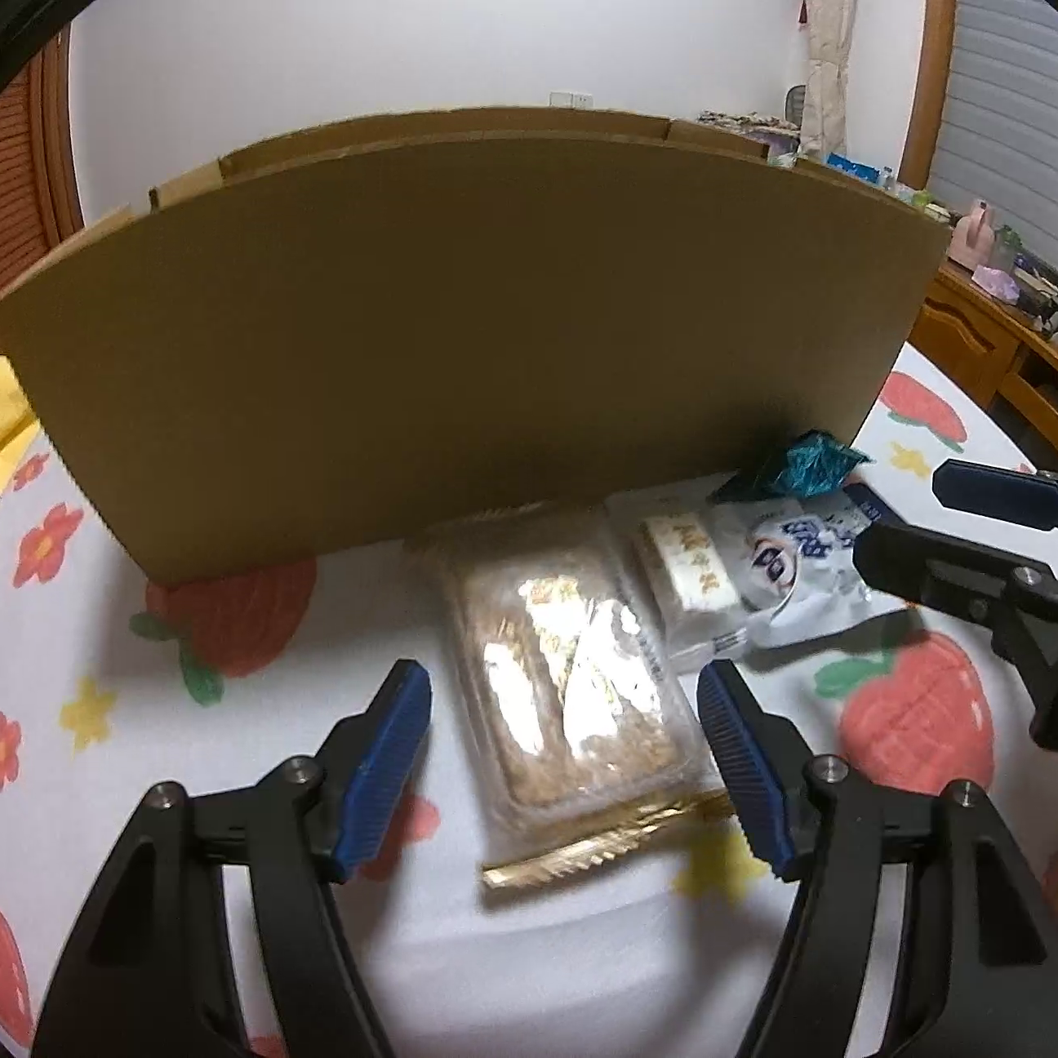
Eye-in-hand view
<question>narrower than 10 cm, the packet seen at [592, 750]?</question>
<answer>yes</answer>
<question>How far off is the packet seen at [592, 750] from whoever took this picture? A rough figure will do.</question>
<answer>11 cm</answer>
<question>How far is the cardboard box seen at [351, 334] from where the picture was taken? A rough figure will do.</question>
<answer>10 cm</answer>
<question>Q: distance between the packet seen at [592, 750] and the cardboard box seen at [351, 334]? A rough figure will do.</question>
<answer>11 cm</answer>
